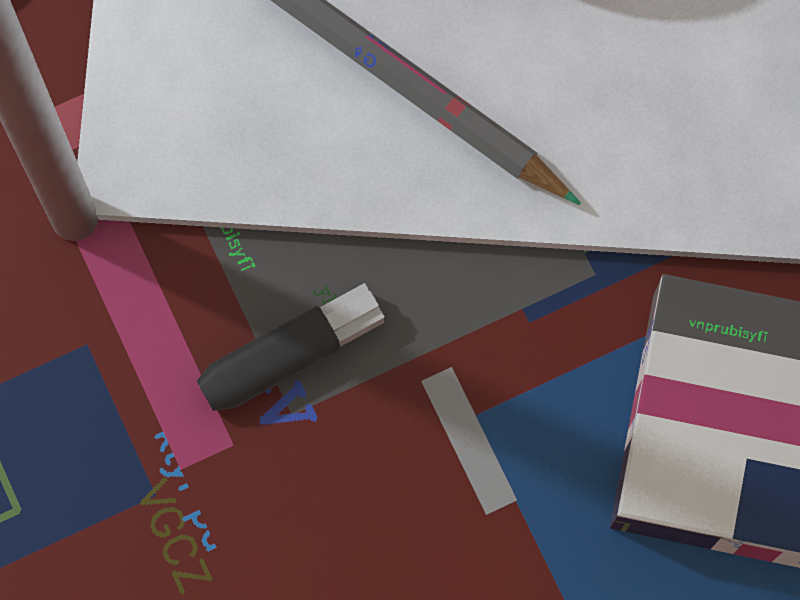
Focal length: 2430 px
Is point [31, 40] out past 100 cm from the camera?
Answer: No.
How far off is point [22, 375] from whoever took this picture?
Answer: Depth: 70.0 cm.
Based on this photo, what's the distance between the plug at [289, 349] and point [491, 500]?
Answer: ~7.2 cm
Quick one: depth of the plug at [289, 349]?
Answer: 69.0 cm or so.
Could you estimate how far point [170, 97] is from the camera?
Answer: Point [170, 97] sits about 71.3 cm away.
